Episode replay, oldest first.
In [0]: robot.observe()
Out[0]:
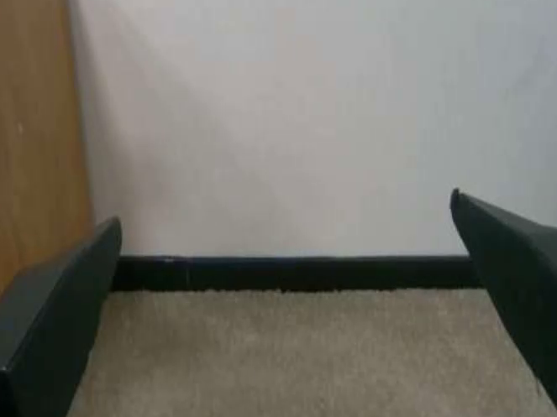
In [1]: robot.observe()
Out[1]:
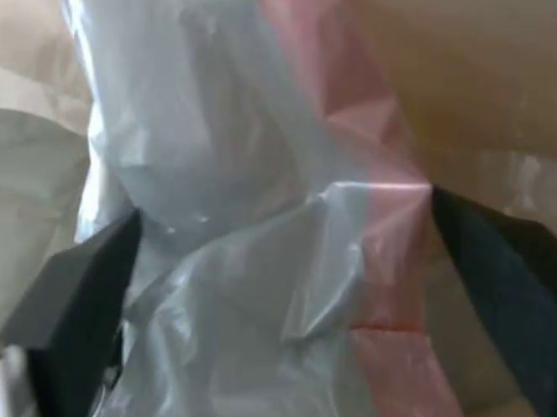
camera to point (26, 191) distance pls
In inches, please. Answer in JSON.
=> {"estimate_in": 13}
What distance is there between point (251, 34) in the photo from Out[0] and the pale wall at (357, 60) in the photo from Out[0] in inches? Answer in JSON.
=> {"estimate_in": 6}
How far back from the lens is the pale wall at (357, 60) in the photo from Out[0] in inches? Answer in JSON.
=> {"estimate_in": 24}
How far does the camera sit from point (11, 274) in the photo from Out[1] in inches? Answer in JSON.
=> {"estimate_in": 13}
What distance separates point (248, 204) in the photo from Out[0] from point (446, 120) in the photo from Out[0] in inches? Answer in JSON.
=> {"estimate_in": 13}
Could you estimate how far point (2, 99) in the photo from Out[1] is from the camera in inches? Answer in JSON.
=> {"estimate_in": 10}
